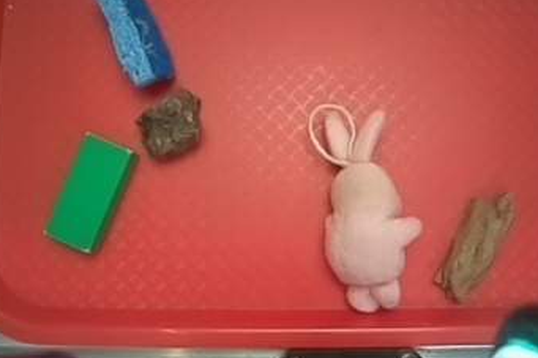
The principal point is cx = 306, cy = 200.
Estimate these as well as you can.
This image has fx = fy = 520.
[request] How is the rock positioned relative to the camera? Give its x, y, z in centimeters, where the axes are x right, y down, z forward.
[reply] [-7.1, -4.0, 27.0]
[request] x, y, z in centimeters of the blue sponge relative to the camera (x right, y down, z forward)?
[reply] [-9.0, -9.0, 26.9]
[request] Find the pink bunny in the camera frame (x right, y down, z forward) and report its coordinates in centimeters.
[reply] [2.9, 0.9, 26.3]
